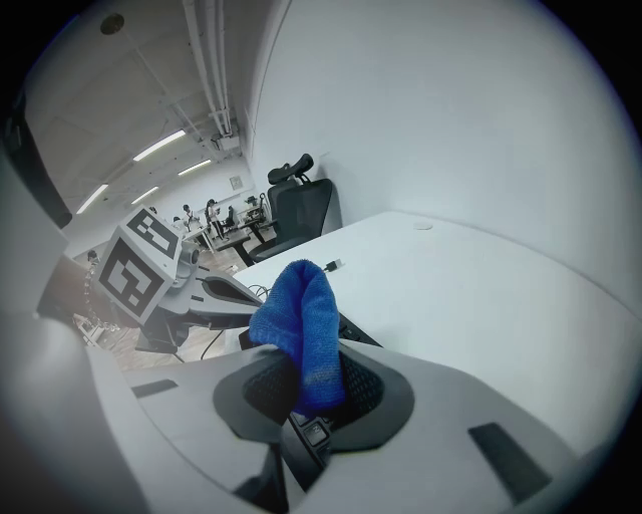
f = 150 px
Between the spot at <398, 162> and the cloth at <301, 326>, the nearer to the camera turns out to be the cloth at <301, 326>.
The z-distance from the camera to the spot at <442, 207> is 361mm.
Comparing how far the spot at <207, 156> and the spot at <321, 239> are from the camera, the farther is the spot at <207, 156>.
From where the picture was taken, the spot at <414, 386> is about 44mm away.
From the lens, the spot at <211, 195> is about 4057mm away.
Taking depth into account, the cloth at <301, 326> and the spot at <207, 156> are 5848mm apart.
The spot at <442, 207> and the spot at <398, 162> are 211mm apart.
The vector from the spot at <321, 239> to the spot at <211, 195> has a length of 5391mm.
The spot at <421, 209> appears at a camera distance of 431mm.
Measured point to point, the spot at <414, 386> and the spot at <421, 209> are 541mm apart.
